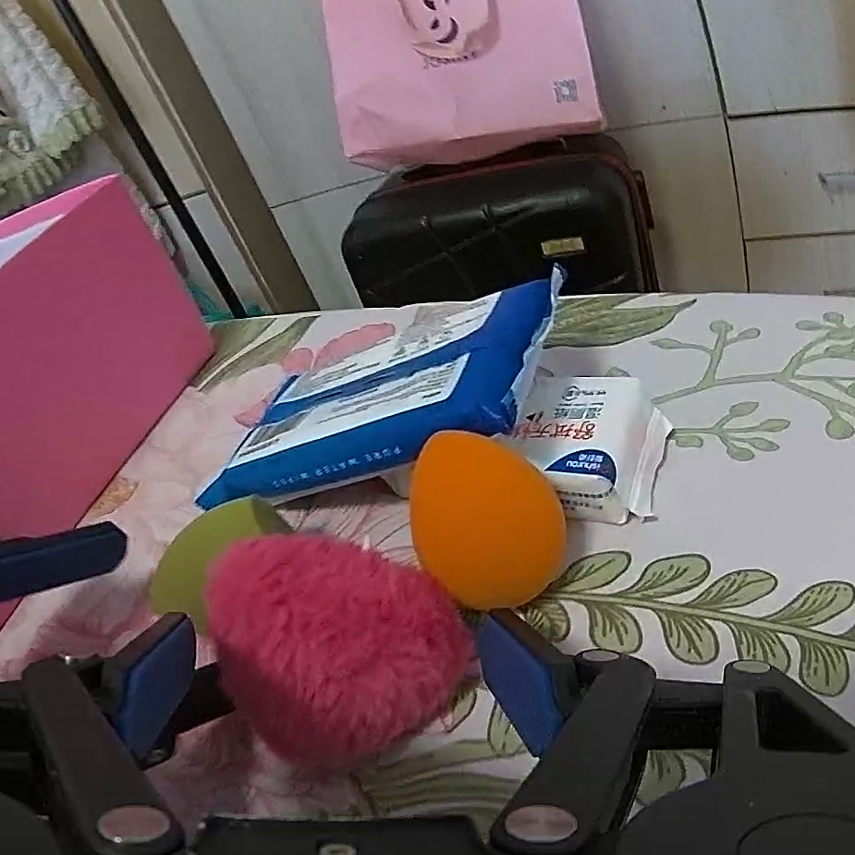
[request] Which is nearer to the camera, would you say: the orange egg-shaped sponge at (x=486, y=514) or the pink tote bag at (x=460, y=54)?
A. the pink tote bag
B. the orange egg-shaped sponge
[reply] B. the orange egg-shaped sponge
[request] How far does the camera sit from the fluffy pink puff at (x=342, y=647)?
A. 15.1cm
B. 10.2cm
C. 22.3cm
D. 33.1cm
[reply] A. 15.1cm
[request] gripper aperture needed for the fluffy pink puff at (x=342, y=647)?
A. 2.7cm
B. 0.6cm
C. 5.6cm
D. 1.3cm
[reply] C. 5.6cm
